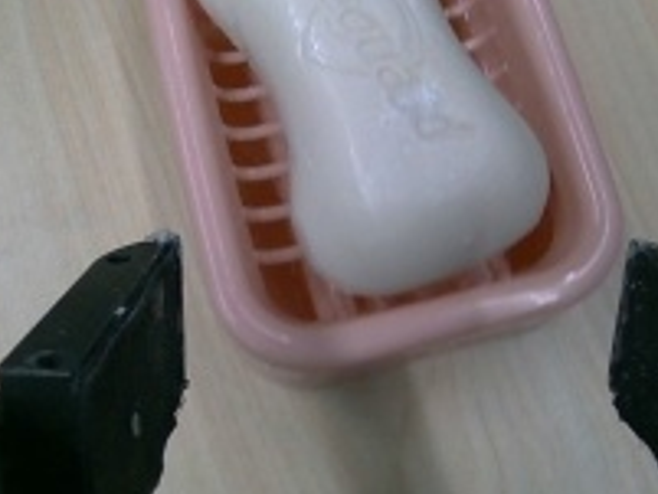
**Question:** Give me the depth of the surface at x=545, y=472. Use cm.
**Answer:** approx. 16.2 cm

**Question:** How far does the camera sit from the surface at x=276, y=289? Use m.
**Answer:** approx. 0.148 m

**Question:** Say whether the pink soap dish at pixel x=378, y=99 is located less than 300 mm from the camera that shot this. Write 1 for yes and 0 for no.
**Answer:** 1

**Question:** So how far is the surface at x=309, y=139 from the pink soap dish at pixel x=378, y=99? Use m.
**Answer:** approx. 0.015 m

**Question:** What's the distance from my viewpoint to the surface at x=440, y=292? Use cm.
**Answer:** approx. 14.3 cm

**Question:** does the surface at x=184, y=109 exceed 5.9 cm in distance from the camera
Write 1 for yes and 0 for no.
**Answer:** 1

